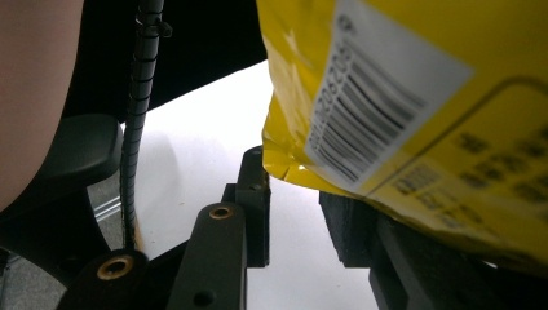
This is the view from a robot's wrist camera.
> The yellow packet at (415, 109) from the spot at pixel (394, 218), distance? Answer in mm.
About 38 millimetres apart.
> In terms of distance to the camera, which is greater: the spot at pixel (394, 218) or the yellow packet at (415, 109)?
It's the spot at pixel (394, 218).
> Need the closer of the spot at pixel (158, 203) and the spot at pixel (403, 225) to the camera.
Closer: the spot at pixel (403, 225)
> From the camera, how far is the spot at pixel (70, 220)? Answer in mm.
Roughly 282 millimetres from the viewpoint.
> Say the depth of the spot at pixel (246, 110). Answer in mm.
Maybe 341 millimetres.
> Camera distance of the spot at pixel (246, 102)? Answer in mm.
About 352 millimetres from the camera.
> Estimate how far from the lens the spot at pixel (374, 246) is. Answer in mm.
Maybe 80 millimetres.
